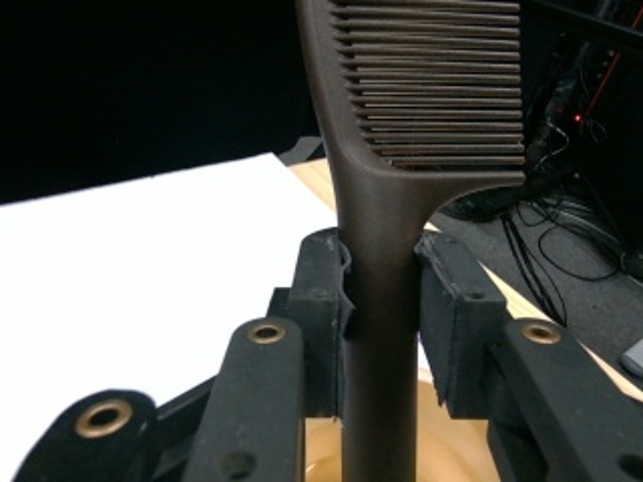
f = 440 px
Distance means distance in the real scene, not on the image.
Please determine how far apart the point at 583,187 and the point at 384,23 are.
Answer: 69.7 inches
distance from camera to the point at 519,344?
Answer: 2.5 inches
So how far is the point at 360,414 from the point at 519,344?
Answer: 1.8 inches
